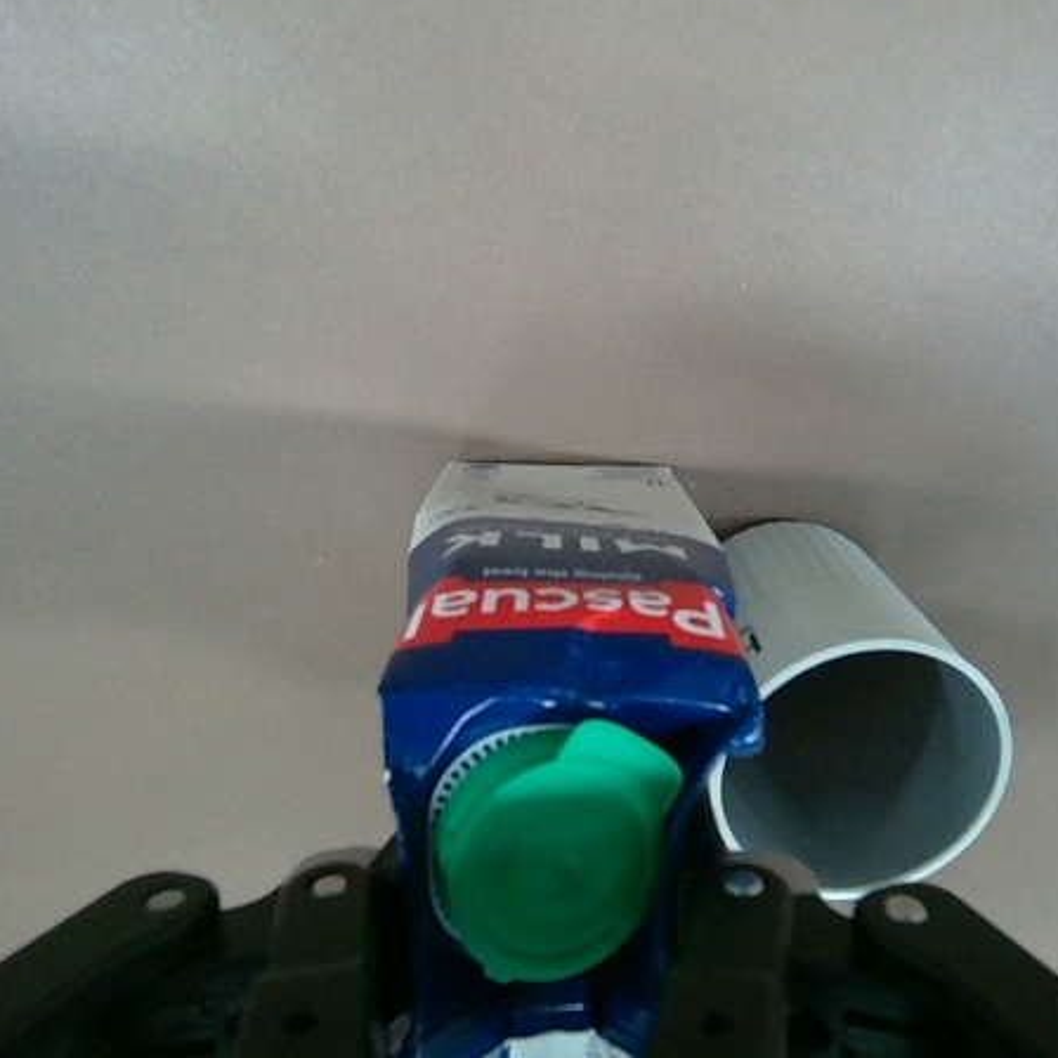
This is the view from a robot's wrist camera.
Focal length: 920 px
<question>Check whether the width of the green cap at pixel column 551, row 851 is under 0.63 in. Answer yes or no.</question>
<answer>no</answer>
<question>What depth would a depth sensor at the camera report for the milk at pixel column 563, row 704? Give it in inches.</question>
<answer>4.7</answer>
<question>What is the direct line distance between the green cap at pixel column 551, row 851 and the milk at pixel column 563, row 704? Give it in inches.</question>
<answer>0.7</answer>
